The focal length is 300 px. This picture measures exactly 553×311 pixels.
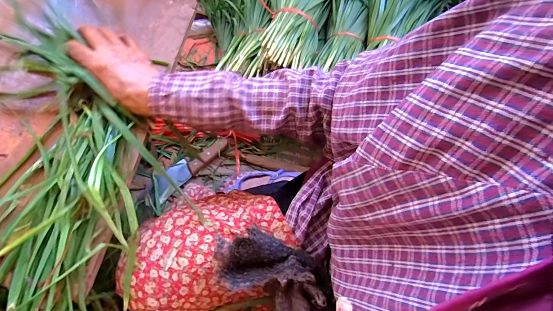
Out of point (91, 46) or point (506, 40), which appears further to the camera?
point (91, 46)

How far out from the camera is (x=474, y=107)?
0.153 metres

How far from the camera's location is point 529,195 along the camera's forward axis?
0.139 metres

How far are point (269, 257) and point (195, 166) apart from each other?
465 mm

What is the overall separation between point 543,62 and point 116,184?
0.372 metres

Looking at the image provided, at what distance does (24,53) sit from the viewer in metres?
0.347

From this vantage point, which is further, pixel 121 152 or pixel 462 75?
pixel 121 152

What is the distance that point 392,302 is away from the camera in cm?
20.4

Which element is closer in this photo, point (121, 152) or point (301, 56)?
point (121, 152)

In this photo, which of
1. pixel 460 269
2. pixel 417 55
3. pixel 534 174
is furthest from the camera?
pixel 417 55

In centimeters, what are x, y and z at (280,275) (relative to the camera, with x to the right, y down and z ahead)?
(0.4, 12.8, 31.7)

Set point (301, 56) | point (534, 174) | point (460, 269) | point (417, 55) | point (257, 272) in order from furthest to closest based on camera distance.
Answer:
point (301, 56)
point (257, 272)
point (417, 55)
point (460, 269)
point (534, 174)

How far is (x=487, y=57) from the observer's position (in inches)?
5.92

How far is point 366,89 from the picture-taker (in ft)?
0.818

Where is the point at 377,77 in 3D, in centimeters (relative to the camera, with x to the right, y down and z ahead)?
(8.1, -6.3, 24.0)

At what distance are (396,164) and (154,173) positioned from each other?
660 mm

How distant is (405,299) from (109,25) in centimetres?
49.9

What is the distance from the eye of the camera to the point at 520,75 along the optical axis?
0.138 metres

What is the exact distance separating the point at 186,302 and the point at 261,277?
4.11 inches

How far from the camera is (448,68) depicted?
0.543ft

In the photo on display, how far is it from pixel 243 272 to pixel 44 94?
338mm

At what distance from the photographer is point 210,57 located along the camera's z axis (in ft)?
2.933

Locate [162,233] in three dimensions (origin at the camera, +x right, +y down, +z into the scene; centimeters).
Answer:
(-14.2, 9.7, 37.0)
